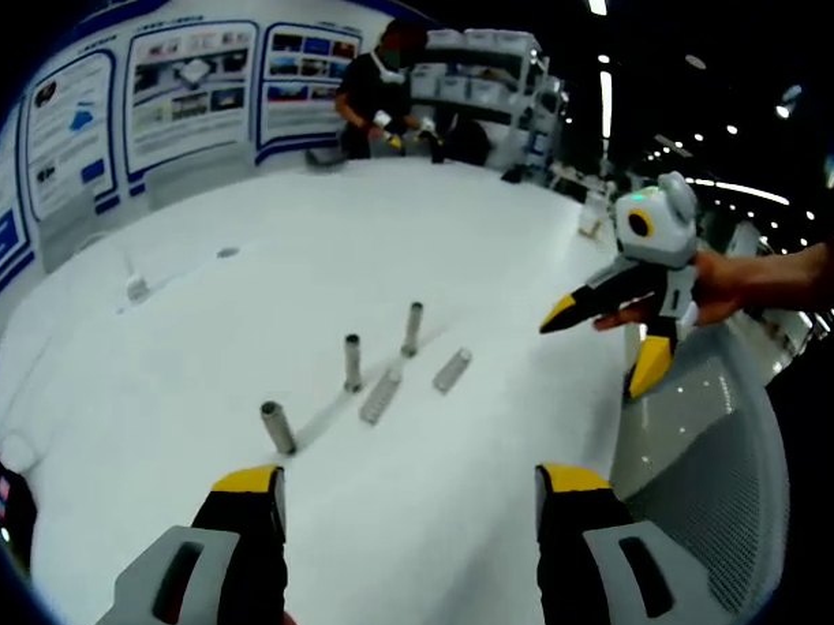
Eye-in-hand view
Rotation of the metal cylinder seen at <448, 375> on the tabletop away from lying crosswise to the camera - 55°
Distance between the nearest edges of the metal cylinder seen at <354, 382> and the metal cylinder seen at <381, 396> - 1.0 centimetres
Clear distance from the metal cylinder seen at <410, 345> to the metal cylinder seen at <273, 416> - 13.4 centimetres
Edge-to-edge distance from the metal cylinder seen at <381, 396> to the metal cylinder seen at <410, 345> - 2.0 centimetres
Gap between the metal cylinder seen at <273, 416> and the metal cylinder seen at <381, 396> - 5.7 centimetres
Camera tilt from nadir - 53°
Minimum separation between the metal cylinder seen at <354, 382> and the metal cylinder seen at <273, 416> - 6.6 centimetres
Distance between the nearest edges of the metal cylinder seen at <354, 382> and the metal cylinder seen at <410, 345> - 5.6 centimetres
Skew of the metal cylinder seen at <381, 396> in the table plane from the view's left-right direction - 71°
